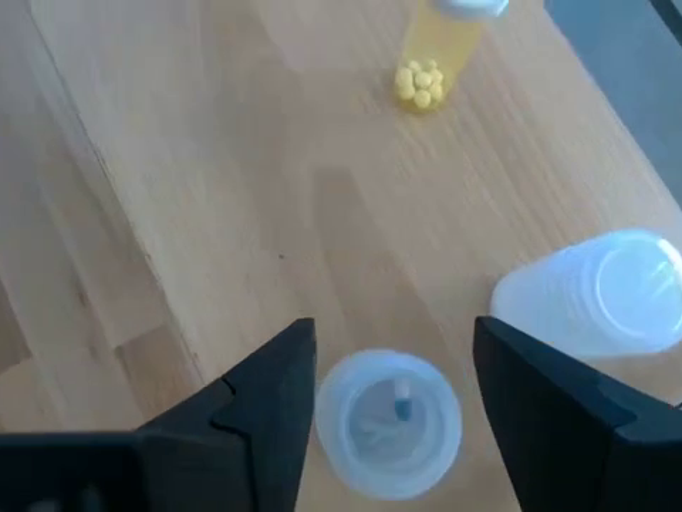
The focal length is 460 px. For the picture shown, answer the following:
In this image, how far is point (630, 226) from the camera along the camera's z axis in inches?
7.14

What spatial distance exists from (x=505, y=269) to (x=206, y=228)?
11.3 centimetres

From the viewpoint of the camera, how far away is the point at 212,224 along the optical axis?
6.71 inches

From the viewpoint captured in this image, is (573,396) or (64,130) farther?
(64,130)

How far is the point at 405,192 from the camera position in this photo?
0.179m

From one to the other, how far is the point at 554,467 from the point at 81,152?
1.155 ft

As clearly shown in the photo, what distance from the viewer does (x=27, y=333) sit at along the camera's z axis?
11.82 inches

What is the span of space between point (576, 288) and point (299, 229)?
9.6cm

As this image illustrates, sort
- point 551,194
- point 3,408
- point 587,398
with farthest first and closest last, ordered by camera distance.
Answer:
1. point 3,408
2. point 551,194
3. point 587,398

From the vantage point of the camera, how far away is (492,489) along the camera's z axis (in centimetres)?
15.7

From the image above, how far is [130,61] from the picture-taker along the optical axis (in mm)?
182

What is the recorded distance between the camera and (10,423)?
28.8 cm

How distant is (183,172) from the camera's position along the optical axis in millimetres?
174

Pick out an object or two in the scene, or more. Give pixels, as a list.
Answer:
- clear bottle (390,424)

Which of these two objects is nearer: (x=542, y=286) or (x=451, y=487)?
(x=542, y=286)

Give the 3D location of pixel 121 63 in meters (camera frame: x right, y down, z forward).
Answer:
(-0.086, -0.075, 0.182)

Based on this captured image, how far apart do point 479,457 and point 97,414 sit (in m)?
0.244

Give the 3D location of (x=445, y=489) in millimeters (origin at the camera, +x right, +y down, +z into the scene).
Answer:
(36, 80, 156)
